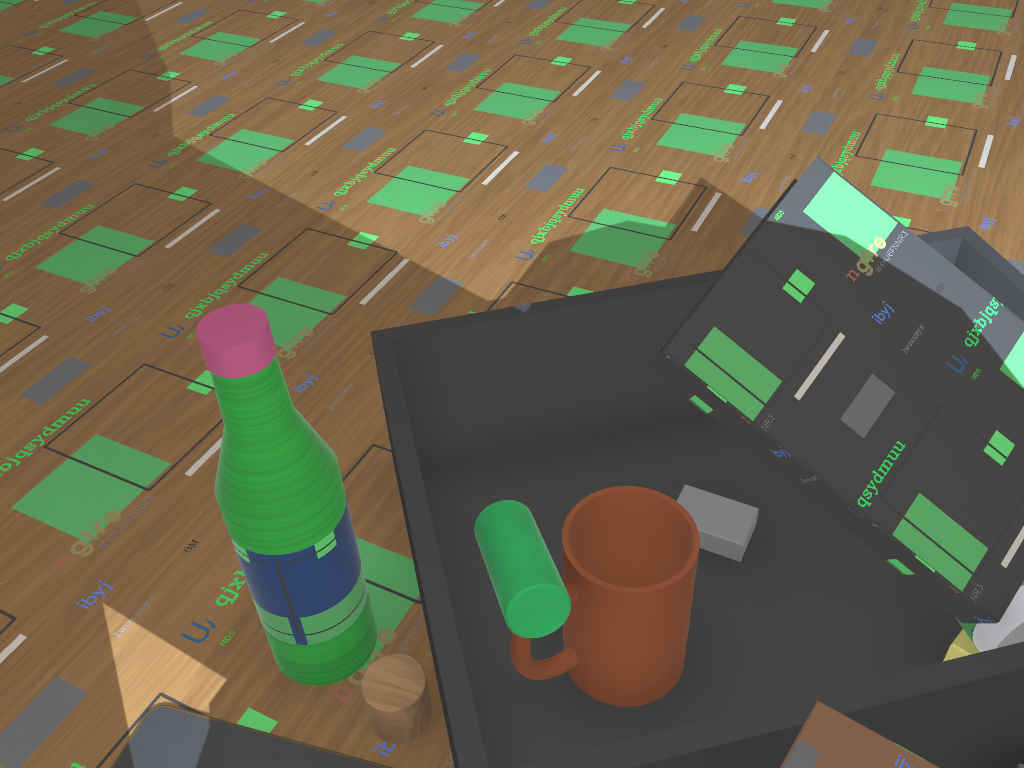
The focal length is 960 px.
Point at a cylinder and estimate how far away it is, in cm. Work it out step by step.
Position in the image: (521, 570)
Opposite edges: (491, 579), (551, 557)
Size in the image = √((551 - 491)² + (579 - 557)²) = 64 px
True size ≈ 3.0 cm
Distance = focal length × true size / size in the image = 960 × 3.0 / 64 = 45.0 cm
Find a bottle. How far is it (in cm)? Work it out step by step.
Position in the image: (285, 507)
Opposite edges: (222, 513), (340, 474)
Size in the image = √((340 - 222)² + (513 - 474)²) = 124 px
True size ≈ 5.7 cm
Distance = focal length × true size / size in the image = 960 × 5.7 / 124 = 44.1 cm
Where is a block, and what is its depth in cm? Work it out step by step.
Position in the image: (720, 521)
Opposite edges: (704, 548), (721, 496)
Size in the image = √((721 - 704)² + (548 - 496)²) = 55 px
True size ≈ 3.5 cm
Distance = focal length × true size / size in the image = 960 × 3.5 / 55 = 61.1 cm
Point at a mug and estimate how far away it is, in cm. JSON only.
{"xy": [620, 623], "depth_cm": 46.5}
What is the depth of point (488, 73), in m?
1.144
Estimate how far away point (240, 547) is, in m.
0.465
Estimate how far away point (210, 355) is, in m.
0.400
